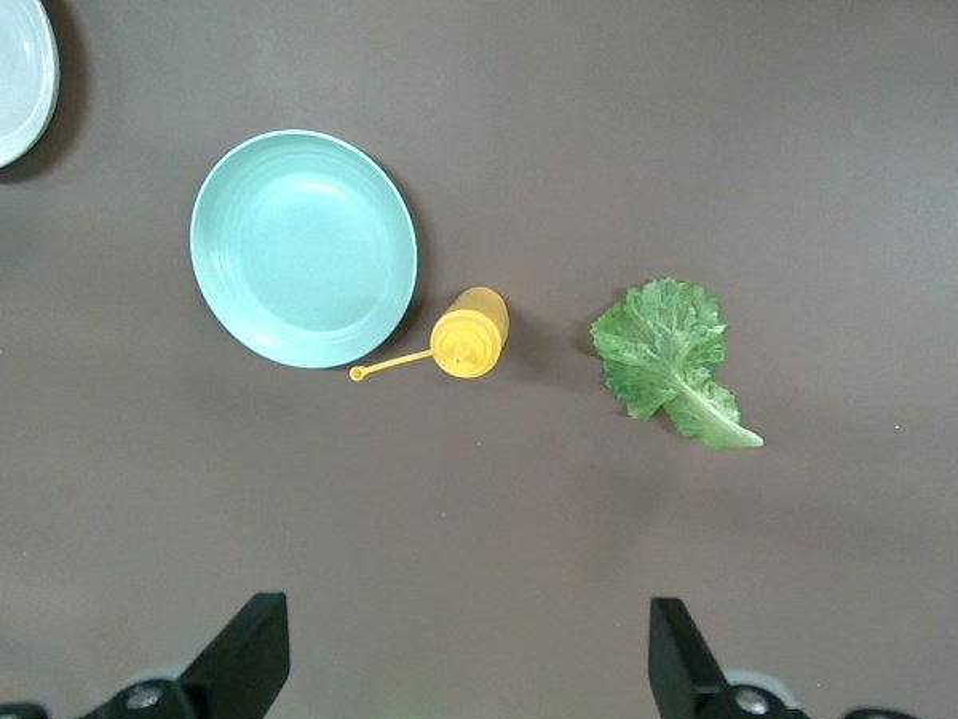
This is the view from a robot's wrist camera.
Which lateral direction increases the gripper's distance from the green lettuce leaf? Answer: left
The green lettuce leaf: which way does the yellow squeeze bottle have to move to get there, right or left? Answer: right
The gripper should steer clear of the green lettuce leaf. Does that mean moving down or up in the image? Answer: down
